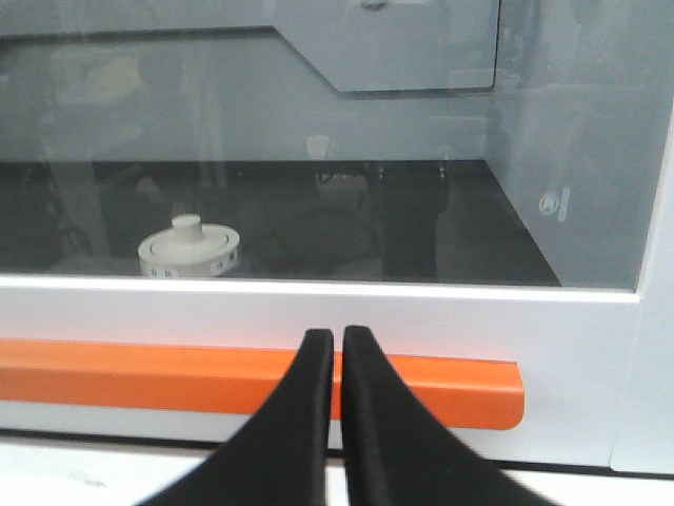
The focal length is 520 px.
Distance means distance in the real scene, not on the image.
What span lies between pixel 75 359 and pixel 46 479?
67mm

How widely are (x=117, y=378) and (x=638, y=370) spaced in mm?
271

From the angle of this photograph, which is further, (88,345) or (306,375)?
(88,345)

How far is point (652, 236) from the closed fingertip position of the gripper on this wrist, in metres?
0.187

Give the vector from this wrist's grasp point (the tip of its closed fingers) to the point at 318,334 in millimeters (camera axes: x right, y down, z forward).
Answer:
(-4, -9, -6)

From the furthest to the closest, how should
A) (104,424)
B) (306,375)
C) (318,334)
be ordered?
(104,424) → (318,334) → (306,375)

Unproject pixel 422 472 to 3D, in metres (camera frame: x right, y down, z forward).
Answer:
(0.011, 0.030, 0.066)

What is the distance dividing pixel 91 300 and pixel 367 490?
268 mm

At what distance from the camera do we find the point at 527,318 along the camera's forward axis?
0.262 metres

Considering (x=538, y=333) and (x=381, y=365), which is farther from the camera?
(x=538, y=333)

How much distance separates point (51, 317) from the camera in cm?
30.3

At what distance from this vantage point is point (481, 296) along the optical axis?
26.2cm

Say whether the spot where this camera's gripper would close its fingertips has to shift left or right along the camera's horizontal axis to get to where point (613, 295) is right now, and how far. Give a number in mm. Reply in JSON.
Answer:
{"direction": "right", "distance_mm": 133}

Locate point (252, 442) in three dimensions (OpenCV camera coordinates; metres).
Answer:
(-0.012, 0.029, 0.074)

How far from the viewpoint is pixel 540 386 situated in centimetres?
27.4

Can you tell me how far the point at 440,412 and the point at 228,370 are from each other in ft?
0.371

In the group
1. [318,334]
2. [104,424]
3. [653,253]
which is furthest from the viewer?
[104,424]

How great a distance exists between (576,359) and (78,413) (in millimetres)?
282

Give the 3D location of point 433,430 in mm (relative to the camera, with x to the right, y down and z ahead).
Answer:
(14, 29, 78)

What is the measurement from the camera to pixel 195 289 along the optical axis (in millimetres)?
284

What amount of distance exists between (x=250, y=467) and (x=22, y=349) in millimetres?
292

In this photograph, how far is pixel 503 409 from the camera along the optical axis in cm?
25.9

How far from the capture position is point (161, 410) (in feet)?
1.004

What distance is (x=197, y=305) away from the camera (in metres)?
0.286

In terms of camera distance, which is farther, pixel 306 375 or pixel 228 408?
pixel 228 408

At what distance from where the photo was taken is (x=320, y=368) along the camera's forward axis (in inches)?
3.79

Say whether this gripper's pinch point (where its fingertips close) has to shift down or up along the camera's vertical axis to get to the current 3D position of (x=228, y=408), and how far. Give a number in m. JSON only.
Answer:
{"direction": "down", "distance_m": 0.061}
